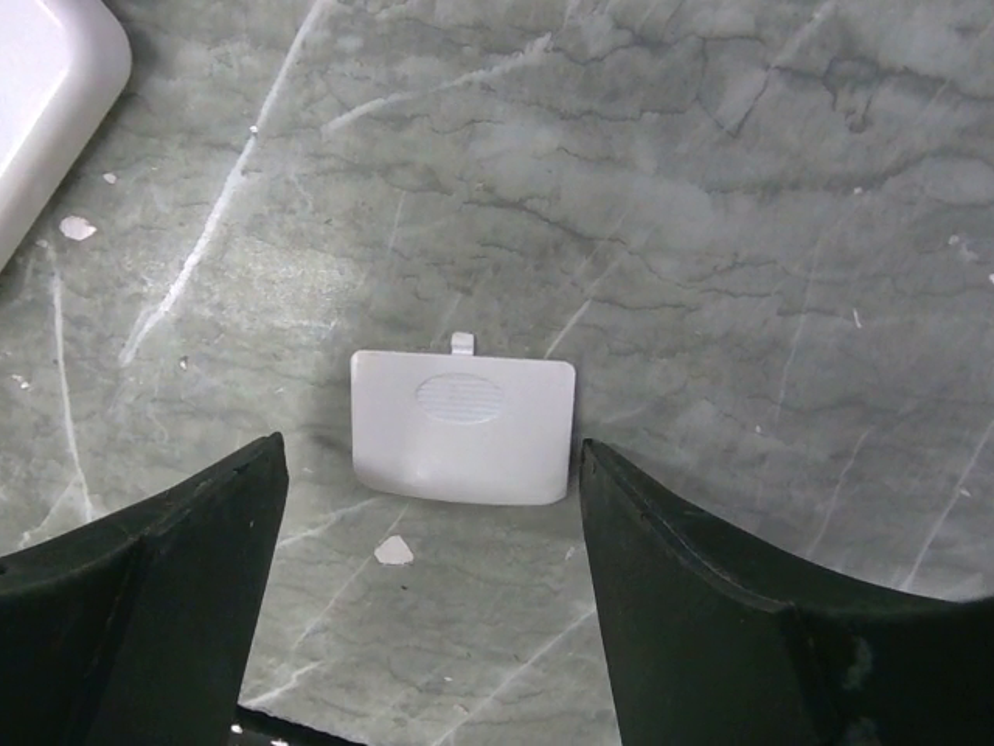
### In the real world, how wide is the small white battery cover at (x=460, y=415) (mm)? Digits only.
51

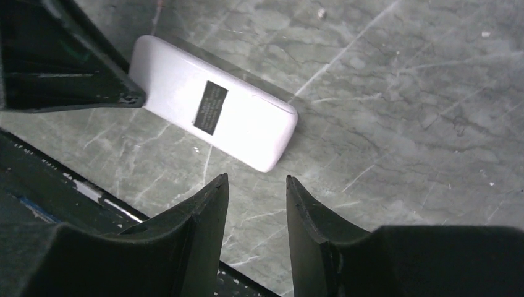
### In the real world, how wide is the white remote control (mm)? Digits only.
53

